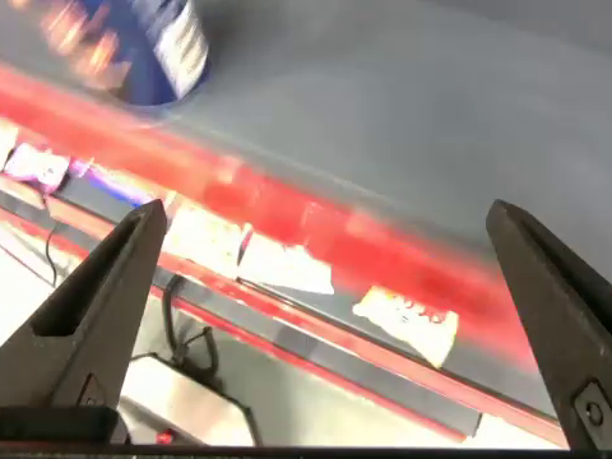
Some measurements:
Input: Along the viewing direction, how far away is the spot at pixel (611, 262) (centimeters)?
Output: It's 19.7 cm away.
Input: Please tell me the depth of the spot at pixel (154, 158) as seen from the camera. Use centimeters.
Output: Roughly 23.1 cm.
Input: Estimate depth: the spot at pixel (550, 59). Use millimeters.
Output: About 245 mm from the camera.
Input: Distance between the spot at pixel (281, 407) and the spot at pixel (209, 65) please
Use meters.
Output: My estimate is 0.895 m.
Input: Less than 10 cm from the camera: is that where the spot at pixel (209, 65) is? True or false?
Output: False.
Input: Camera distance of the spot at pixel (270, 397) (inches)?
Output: That's 38.3 in.
